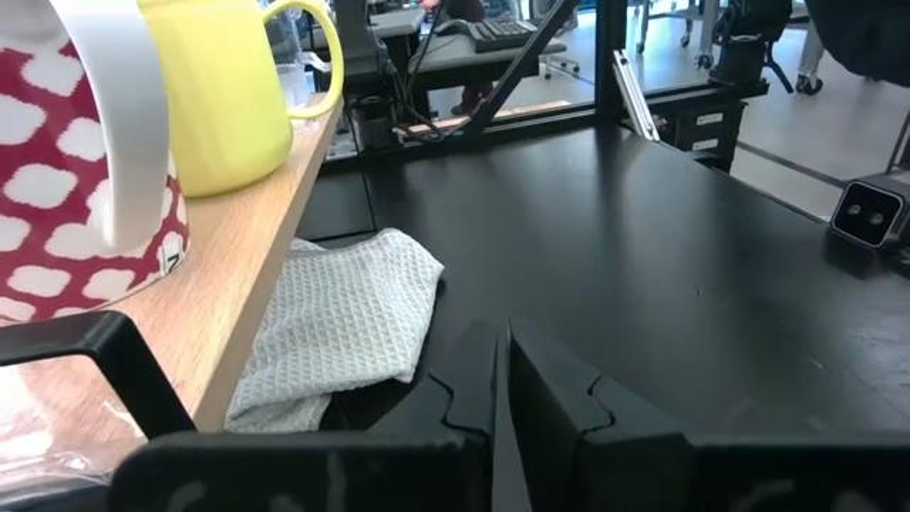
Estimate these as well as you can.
Q: By how much should the gripper move forward to bring its tips level with the yellow mug at (232,137)?
(A) 11.8 cm (B) 5.8 cm (C) 23.9 cm
A: (A)
Q: How far does the patterned mug at (93,208) sit to either side of the jaws?
(A) 11.4 cm to the left (B) 11.4 cm to the right
A: (A)
Q: Would the gripper have to move left or right to meet the yellow mug at (232,137)?
(A) right (B) left
A: (B)
Q: Align with the handle at (105,26): left or right?
(A) right (B) left
A: (B)
Q: Is the patterned mug at (93,208) beyond where the jaws end up after a 1.6 cm advance along their pointing direction?
(A) No (B) Yes
A: (B)
Q: tell me up or down in the wrist image to point at the handle at (105,26)
(A) up (B) down
A: (A)
